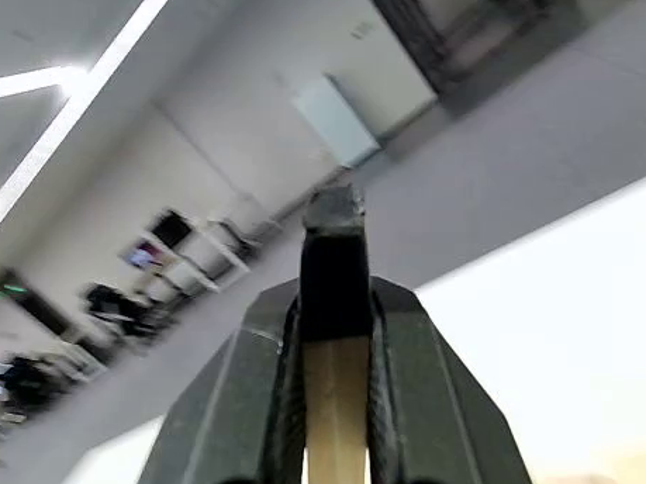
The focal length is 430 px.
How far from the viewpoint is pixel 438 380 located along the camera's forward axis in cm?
6.4

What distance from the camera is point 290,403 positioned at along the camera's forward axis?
0.217 feet

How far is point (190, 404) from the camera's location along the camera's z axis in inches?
2.55

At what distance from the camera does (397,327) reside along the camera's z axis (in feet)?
0.250

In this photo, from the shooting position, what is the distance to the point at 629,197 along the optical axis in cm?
34.5

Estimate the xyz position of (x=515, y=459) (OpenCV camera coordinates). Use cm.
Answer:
(2.6, 2.9, 5.6)

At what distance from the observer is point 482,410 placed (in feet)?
0.198

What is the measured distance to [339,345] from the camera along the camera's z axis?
7.8cm

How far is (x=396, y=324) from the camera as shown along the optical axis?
76 millimetres

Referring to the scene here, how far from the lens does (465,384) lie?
0.212 feet
